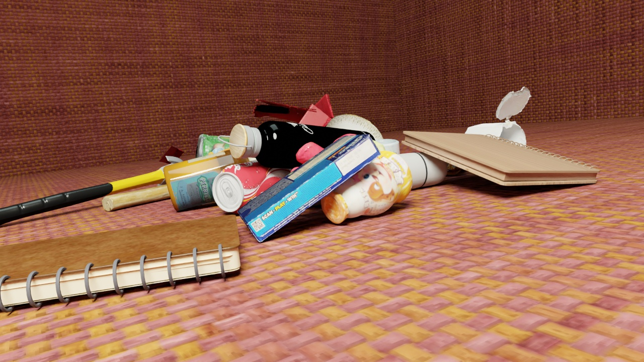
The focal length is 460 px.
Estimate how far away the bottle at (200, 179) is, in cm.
68.1
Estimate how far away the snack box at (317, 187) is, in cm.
48.0
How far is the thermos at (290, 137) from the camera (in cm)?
62.1
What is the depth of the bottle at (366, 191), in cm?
50.3
